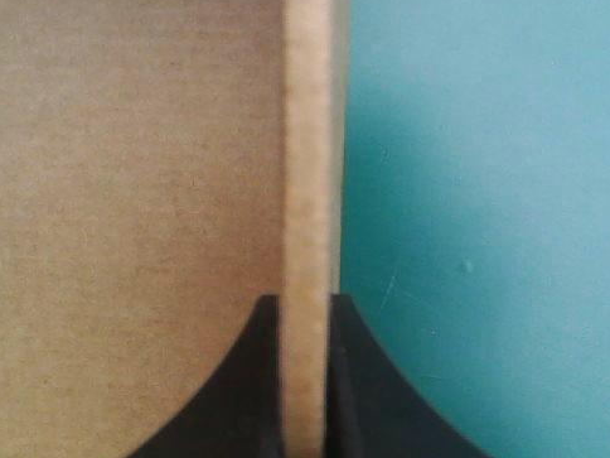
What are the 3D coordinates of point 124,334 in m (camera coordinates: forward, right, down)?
(0.169, -0.048, 0.028)

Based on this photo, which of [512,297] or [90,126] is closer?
[90,126]

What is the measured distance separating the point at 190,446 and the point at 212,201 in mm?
90

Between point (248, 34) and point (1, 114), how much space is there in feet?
0.212

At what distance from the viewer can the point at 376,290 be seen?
31.1cm

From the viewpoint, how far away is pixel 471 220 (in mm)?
300

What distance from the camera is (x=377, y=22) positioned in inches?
12.09

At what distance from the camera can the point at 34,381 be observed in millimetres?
174

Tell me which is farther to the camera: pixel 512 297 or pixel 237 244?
pixel 512 297

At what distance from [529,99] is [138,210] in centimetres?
20.7

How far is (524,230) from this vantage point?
11.59 inches

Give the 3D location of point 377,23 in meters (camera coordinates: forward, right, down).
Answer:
(0.307, 0.037, -0.103)

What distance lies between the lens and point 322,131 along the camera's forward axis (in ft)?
0.220

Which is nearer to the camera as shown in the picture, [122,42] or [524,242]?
[122,42]

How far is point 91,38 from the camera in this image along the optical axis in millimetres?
145

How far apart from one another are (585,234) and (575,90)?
2.61 inches

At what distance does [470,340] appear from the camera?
30.2 centimetres

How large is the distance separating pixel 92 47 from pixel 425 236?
199mm

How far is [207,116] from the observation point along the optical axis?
0.150 meters

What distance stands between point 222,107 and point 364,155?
170 mm

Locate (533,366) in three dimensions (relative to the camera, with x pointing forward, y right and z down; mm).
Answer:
(296, 105, 63)
